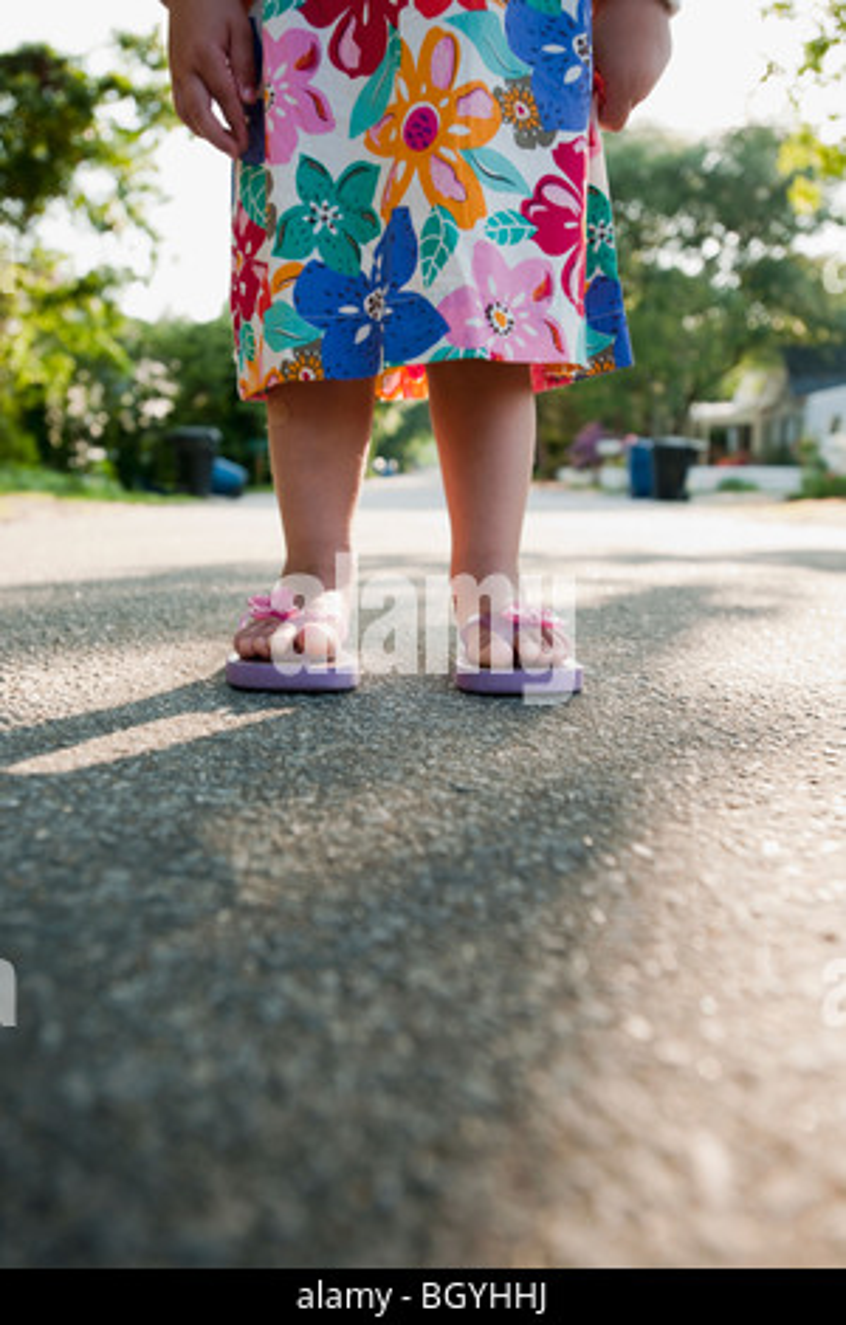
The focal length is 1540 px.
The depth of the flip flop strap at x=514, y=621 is 89.7 centimeters.
